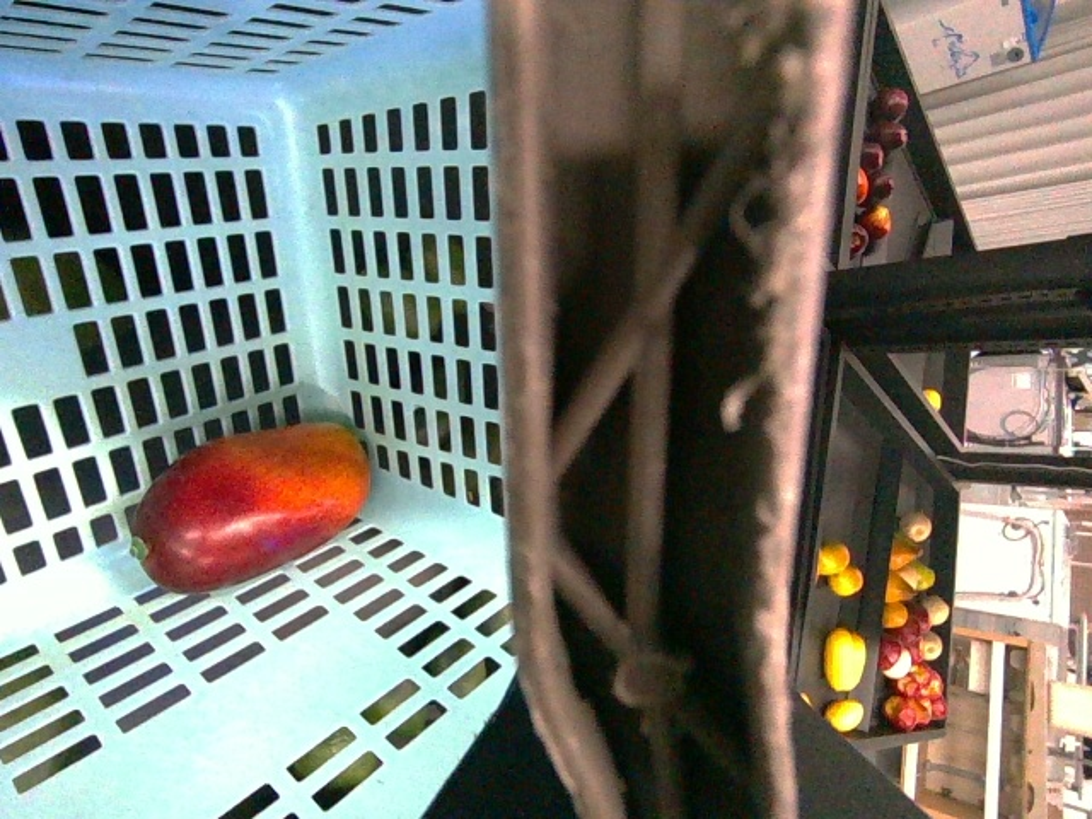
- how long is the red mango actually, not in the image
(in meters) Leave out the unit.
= 0.105
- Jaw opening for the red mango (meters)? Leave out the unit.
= 0.060
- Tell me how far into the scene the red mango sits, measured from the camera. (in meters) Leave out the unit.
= 0.281
